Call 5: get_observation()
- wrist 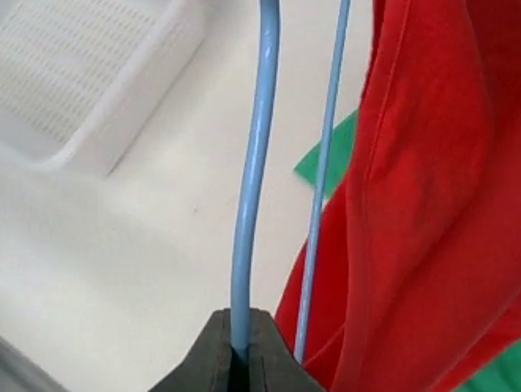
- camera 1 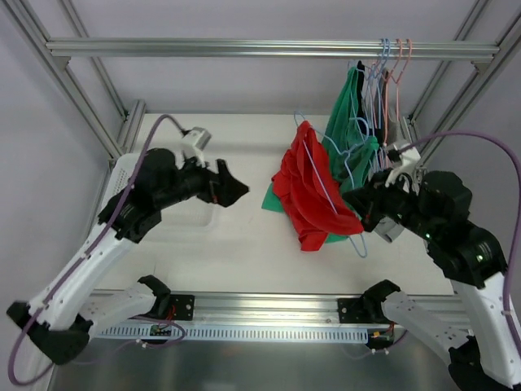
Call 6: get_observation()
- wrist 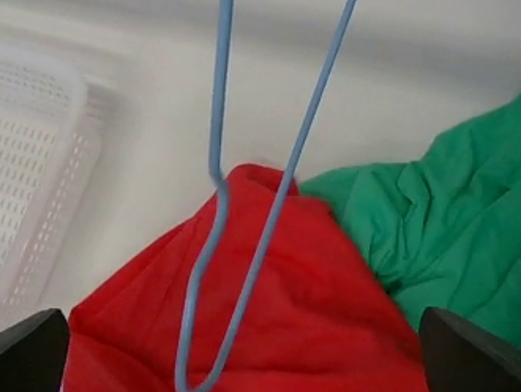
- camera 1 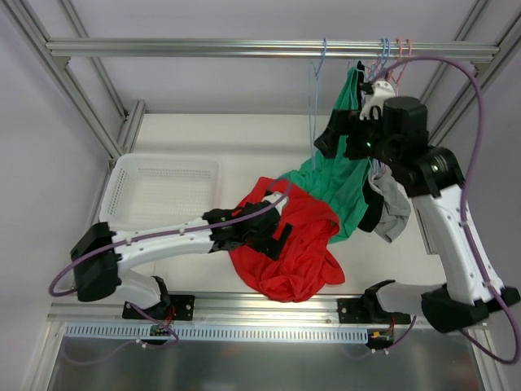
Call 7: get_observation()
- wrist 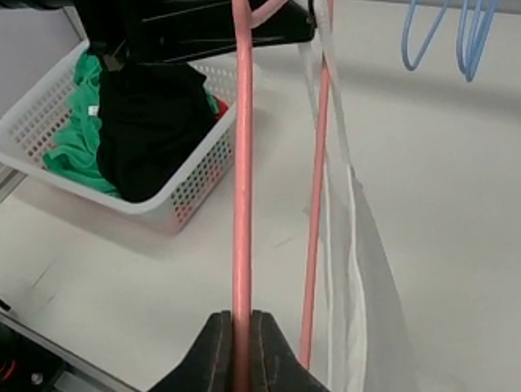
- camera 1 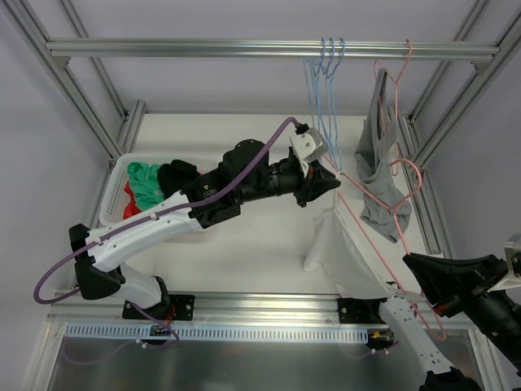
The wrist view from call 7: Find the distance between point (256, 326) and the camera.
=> The camera is 0.128 metres from point (256, 326).
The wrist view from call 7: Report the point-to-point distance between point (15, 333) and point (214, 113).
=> 0.380 metres or so.
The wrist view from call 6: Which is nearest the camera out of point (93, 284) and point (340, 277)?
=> Point (340, 277) is nearer the lens.
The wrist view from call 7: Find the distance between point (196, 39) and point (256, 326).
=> Best guess: 0.205 metres.
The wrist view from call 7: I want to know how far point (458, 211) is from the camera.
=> I'd say 0.706 metres.
